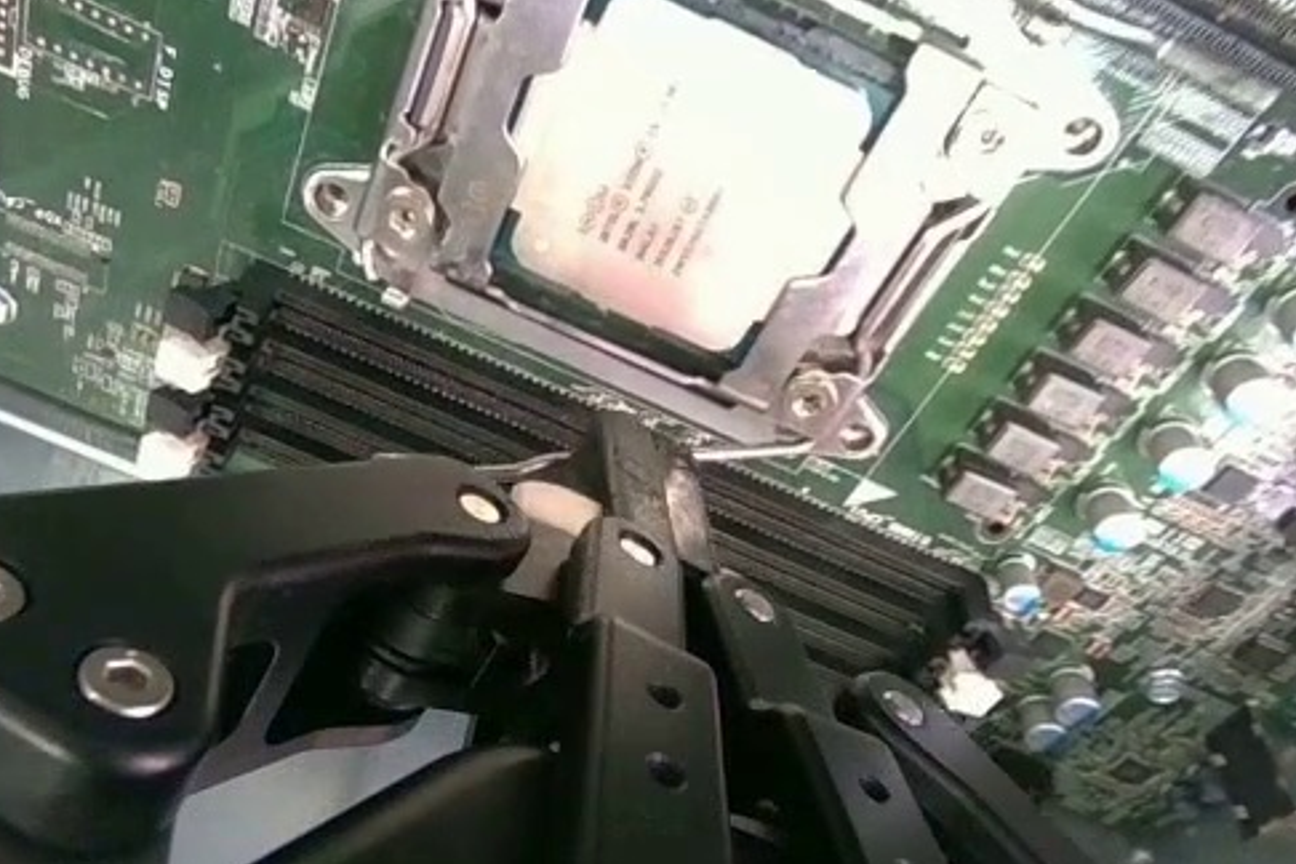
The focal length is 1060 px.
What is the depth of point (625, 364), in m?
0.18
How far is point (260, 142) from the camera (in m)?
0.16
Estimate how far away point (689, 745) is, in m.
0.09
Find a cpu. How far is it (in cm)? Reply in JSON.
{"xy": [700, 166], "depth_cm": 14.8}
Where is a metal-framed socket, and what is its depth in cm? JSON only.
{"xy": [406, 153], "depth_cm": 15.6}
